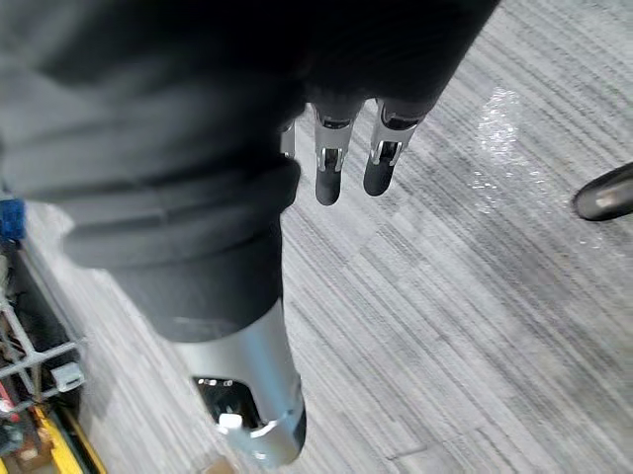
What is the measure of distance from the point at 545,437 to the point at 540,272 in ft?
0.994

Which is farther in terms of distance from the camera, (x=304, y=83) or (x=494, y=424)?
(x=494, y=424)

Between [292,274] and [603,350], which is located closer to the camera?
[603,350]

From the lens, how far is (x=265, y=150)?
6.0 centimetres

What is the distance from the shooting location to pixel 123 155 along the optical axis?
5.2 cm

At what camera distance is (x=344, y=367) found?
0.745 meters

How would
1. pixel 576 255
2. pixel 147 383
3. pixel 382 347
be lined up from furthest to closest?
pixel 147 383, pixel 382 347, pixel 576 255

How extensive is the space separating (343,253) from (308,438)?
0.605 m

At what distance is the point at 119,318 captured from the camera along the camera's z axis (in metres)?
1.532

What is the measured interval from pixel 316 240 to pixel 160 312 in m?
0.639

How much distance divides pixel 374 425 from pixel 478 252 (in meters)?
0.487

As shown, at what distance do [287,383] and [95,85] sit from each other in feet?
0.314

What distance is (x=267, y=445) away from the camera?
0.107 metres

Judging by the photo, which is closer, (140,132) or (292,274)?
(140,132)

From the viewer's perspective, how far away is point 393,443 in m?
0.713

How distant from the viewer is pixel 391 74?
0.199 ft

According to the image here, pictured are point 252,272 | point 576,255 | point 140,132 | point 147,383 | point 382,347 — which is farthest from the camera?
point 147,383

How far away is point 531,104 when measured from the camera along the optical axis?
484 millimetres

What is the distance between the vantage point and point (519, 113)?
494mm

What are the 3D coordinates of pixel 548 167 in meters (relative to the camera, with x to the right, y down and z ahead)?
(0.391, -0.133, 0.484)

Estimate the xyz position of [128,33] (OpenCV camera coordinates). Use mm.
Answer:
(-25, -29, 40)

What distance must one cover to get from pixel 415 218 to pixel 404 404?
0.419m

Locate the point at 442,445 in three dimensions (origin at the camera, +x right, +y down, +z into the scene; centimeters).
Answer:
(29.0, 42.6, 64.3)
